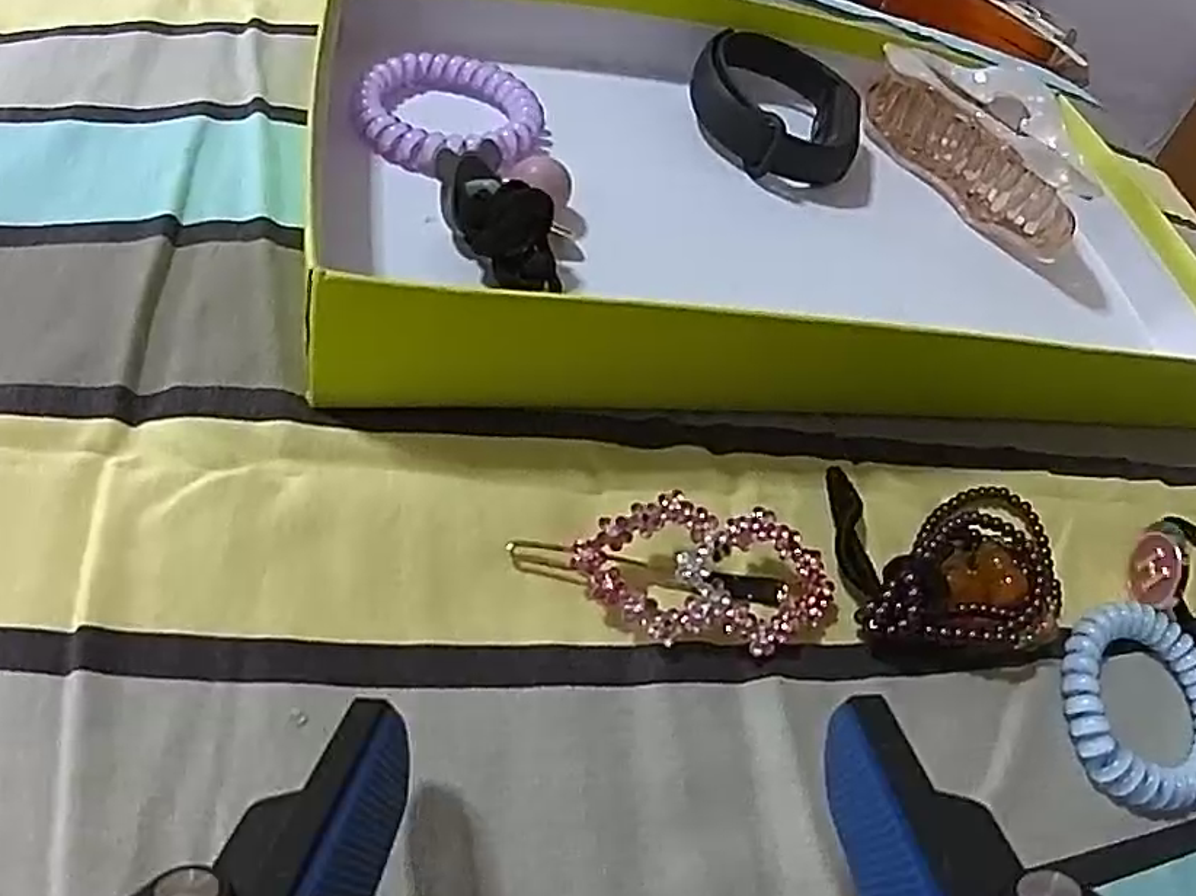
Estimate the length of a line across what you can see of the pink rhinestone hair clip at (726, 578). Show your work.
Real size ≈ 5.9 cm
Opposite edges: (531, 541), (833, 599)
Size in the image = √((833 - 531)² + (599 - 541)²) = 308 px
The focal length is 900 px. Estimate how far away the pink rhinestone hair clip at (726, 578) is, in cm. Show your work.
Distance = focal length × real size / size in the image = 900 × 5.9 / 308 = 17.2 cm
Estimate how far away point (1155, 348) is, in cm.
27.1
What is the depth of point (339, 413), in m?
0.17
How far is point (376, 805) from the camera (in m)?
0.10
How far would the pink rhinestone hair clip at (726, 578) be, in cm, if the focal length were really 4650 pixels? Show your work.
Distance = focal length × real size / size in the image = 4650 × 5.9 / 308 = 89.1 cm
